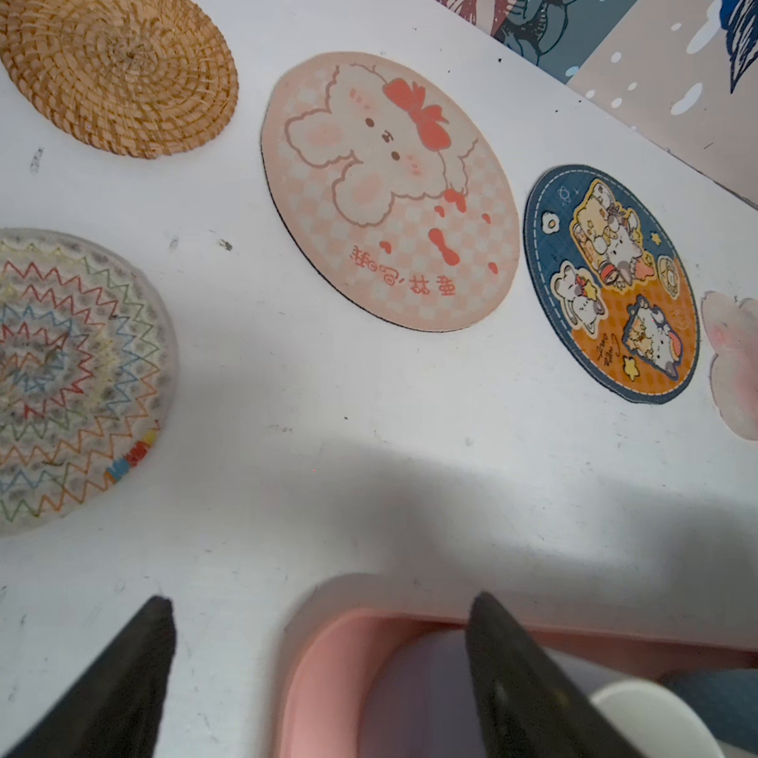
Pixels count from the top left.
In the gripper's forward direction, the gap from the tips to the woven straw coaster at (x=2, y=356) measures 0.08m.
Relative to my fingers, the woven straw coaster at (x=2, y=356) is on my left.
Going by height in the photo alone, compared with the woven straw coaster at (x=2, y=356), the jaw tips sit lower.
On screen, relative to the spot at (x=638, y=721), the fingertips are higher.
